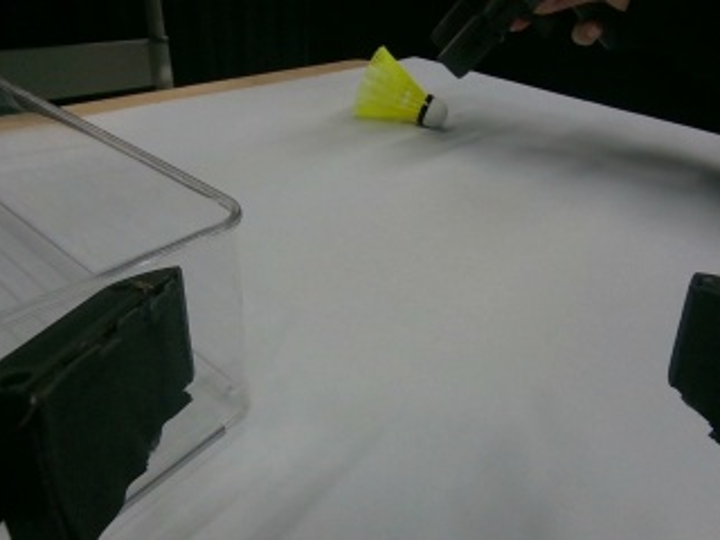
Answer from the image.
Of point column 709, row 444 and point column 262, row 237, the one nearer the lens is point column 709, row 444.
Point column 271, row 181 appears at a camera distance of 331 mm.
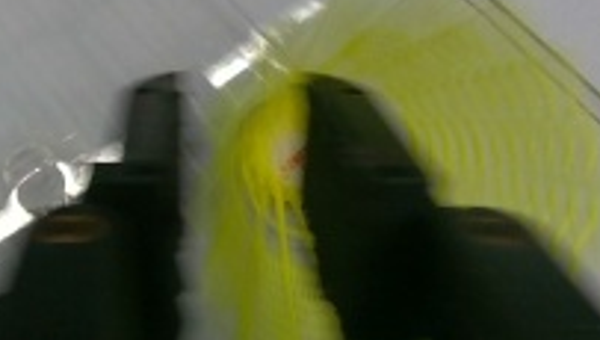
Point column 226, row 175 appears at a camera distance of 174 mm.
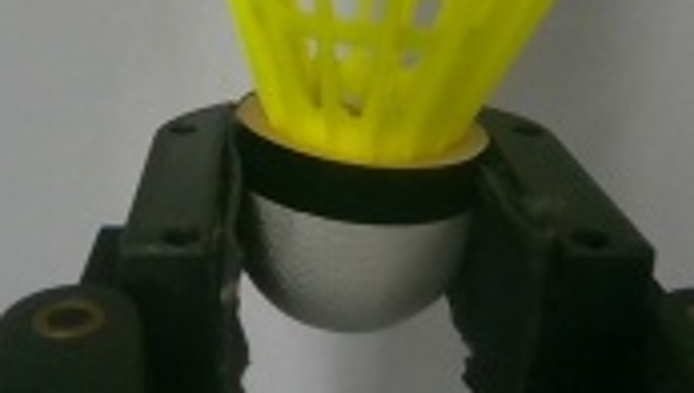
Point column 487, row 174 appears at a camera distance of 85 mm.
